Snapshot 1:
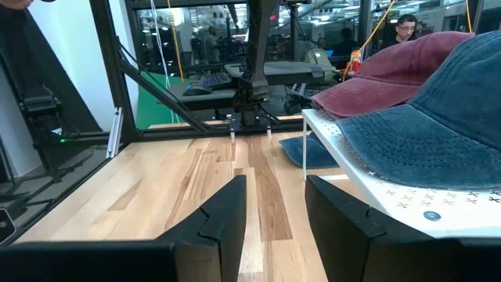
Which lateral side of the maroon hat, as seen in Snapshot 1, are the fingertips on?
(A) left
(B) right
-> (A)
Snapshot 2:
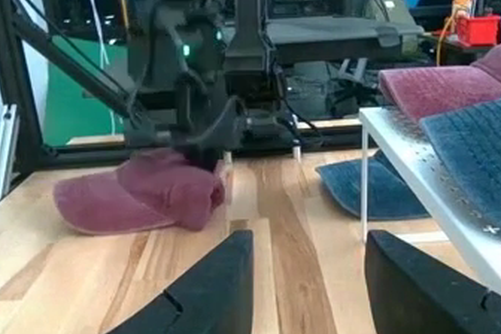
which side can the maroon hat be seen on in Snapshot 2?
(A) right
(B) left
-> (B)
